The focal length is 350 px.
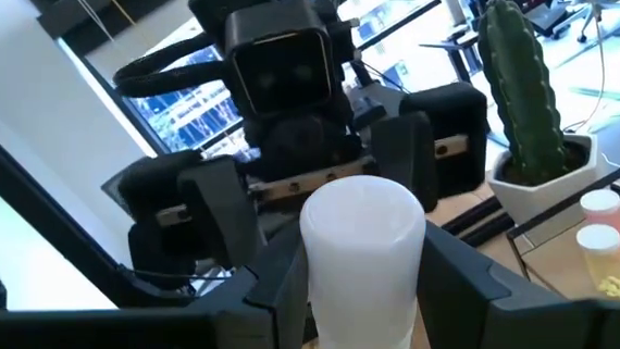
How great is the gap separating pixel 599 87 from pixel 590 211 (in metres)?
2.638

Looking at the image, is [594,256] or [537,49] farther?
[537,49]

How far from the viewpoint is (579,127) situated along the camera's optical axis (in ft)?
6.585

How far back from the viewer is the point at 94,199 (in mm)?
3350

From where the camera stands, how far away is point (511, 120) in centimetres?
44.4

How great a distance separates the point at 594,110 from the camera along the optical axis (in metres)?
2.056

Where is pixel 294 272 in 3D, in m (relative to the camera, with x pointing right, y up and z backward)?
(-0.003, -0.021, -0.078)

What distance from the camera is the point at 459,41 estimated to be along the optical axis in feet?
6.724

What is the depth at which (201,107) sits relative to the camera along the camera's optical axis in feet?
11.356

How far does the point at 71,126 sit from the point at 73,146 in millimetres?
173

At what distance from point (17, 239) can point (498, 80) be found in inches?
132.00

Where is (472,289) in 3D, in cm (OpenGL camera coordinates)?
(3.0, -2.1, -6.4)

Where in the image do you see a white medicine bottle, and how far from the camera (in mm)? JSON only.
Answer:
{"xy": [364, 249], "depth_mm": 82}

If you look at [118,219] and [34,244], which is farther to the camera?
[118,219]

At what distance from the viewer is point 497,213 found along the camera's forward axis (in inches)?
23.86

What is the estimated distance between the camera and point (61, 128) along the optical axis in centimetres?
316.6

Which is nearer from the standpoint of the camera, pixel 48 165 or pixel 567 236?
pixel 567 236

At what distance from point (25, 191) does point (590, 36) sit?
12.557 feet
